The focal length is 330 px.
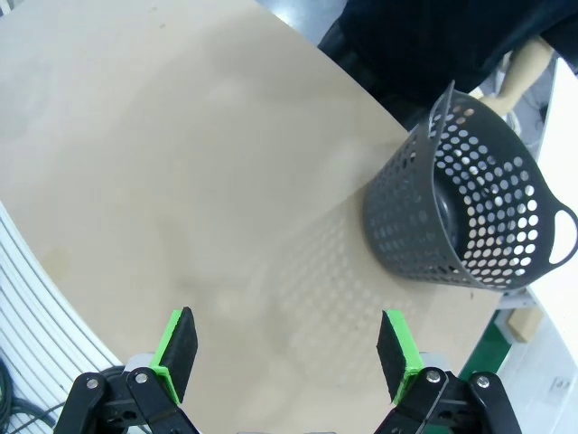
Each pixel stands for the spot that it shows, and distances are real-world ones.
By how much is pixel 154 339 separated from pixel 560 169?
3.528ft

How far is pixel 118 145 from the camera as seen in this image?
0.43 metres

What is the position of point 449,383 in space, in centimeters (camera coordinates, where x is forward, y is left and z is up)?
(8.3, -4.8, -4.8)

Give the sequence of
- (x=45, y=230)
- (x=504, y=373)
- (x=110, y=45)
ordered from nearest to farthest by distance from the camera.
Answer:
(x=45, y=230)
(x=110, y=45)
(x=504, y=373)

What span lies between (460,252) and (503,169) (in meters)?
0.17

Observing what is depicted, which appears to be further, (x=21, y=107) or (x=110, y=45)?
(x=110, y=45)

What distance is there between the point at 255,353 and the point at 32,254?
34.9cm

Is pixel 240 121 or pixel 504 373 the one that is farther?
pixel 504 373

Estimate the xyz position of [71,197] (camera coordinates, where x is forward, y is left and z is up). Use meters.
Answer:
(0.393, 0.311, 0.040)

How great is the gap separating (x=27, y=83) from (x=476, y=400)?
0.68m

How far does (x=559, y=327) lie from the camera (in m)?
0.58

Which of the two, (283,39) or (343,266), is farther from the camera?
(283,39)

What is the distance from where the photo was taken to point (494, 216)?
465 millimetres

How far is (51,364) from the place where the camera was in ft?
1.16

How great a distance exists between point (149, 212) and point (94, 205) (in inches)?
3.30

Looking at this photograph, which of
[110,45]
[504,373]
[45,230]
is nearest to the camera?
[45,230]

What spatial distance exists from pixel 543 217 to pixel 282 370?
1.452 ft

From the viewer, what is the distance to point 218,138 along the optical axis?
465 millimetres

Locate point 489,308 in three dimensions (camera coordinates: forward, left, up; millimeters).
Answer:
(527, -379, -158)

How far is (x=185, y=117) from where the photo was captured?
18.09 inches

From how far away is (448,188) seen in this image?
52.6 centimetres

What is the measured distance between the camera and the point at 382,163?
0.53 meters

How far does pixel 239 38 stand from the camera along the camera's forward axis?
51.4 centimetres
